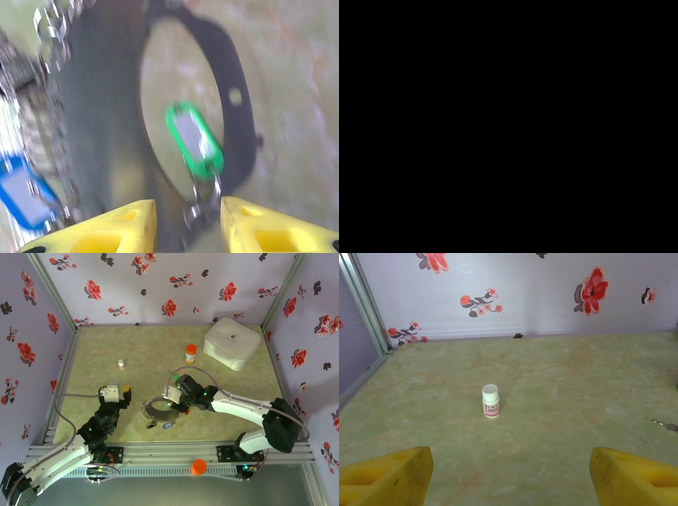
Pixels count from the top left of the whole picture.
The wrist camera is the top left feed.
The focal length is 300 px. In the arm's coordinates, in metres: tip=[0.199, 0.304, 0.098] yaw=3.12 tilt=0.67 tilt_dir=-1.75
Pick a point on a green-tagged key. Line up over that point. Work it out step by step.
Green-tagged key: pixel (195, 137)
Where the gripper would land: (170, 190)
Gap right in the picture ≈ 0.015 m
Gap up in the picture ≈ 0.031 m
Picture right, in the arm's axes = (cos(yaw), sin(yaw)) = (cos(3.12), sin(3.12)) = (-1.000, 0.022)
Picture up, in the arm's axes = (-sin(yaw), cos(yaw)) = (-0.022, -1.000)
Move = gap right * picture right + gap up * picture up = 0.015 * (-1.000, 0.022) + 0.031 * (-0.022, -1.000) = (-0.016, -0.031) m
Goal = tip + move = (0.199, 0.304) + (-0.016, -0.031) = (0.183, 0.273) m
Length of the move = sqrt((-0.016)^2 + (-0.031)^2) = 0.035 m
Lined up to begin with (within 0.02 m)? 0.035 >= 0.02, so no
